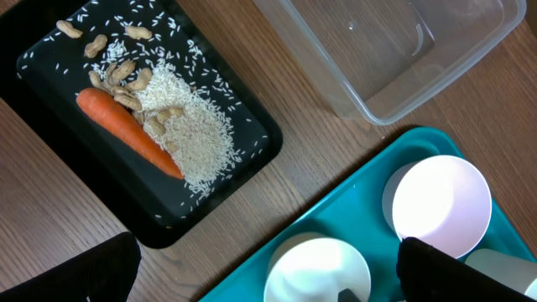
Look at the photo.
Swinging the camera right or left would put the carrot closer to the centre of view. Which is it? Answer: left
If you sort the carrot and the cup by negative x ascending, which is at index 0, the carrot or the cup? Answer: the cup
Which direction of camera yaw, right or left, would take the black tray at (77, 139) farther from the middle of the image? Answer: right
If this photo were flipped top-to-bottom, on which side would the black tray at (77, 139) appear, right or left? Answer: left
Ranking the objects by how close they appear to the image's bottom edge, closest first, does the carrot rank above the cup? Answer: no
